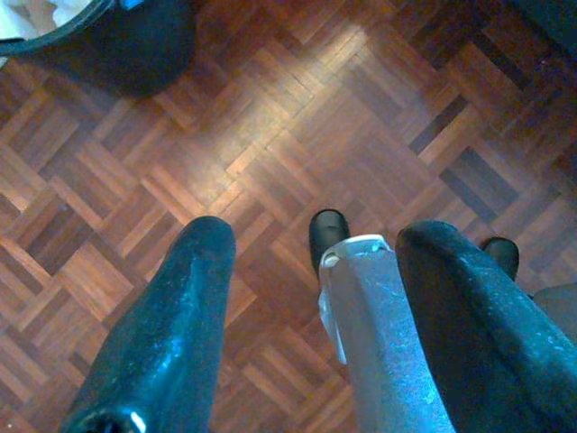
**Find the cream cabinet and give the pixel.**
Cream cabinet not found.

**How far is the parquet floor at pixel (270, 108) away from point (38, 416)?**
Roughly 710 millimetres.

**Camera-to-point (203, 289) range?**
Roughly 68 millimetres.

